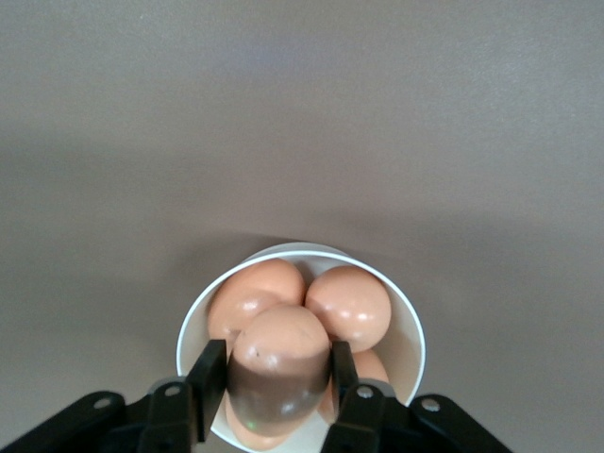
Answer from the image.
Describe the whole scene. Several smooth, light brown eggs are piled in a round white container on a plain grey surface. Two black gripper fingers reach in from the bottom of the view, one on each side of the egg nearest the camera.
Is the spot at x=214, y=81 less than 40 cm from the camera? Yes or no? yes
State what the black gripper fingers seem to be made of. Black plastic or coated metal
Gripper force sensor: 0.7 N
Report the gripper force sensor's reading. The gripper force sensor reads 0.7 N.
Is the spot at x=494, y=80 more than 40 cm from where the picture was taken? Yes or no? no
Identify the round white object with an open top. It is a white container, like a bowl or cup.
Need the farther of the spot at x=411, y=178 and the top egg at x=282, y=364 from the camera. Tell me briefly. My answer is the spot at x=411, y=178.
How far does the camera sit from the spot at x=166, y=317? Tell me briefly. 21.8 cm, roughly.
